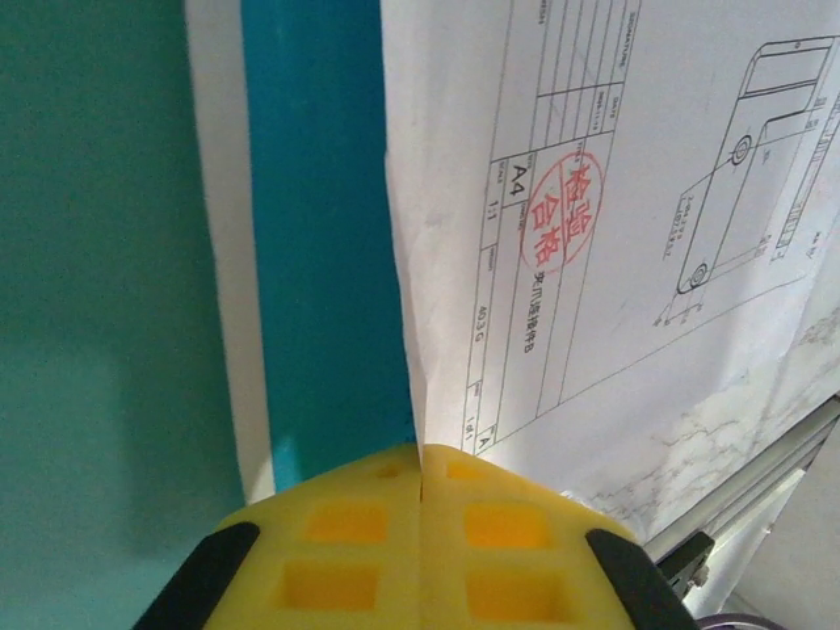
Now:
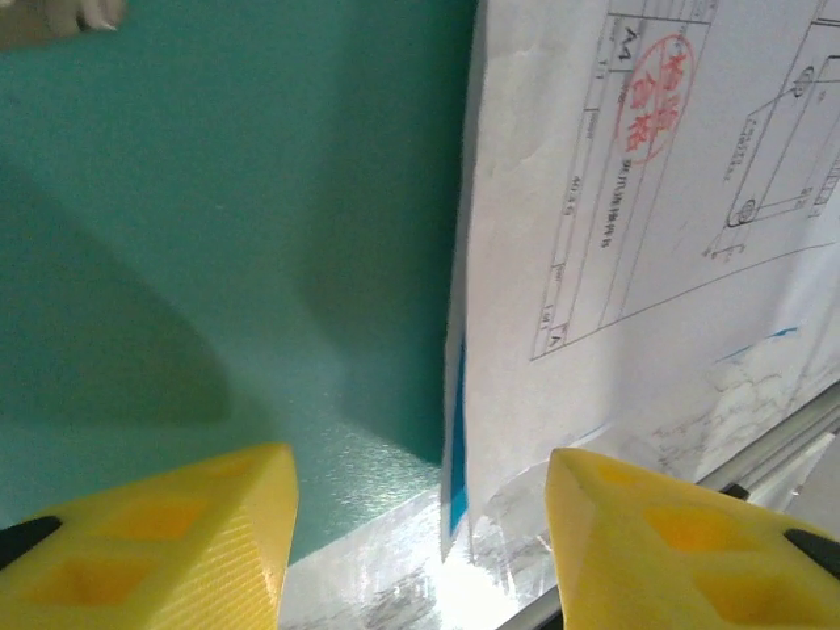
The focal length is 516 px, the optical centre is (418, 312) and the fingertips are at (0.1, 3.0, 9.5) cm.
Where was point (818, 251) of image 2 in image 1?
[785, 288]
